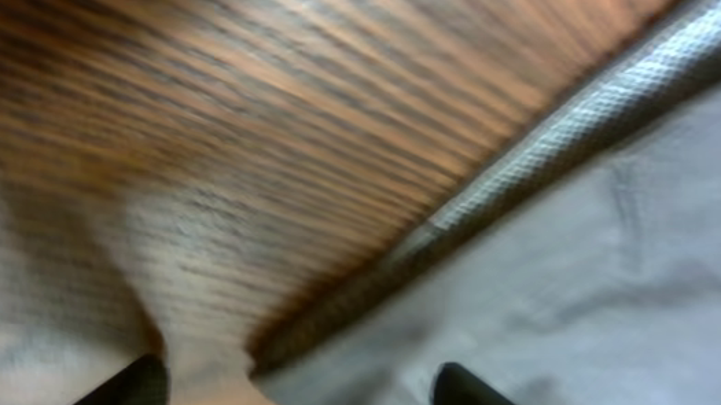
1. Sideways distance, fingertips to the grey fabric at (581,306)?
(A) 83 millimeters right
(B) 83 millimeters left
A
2. what's the forward distance to the grey fabric at (581,306) from the fingertips along the gripper's pointing direction
(A) 25 millimeters
(B) 36 millimeters
B
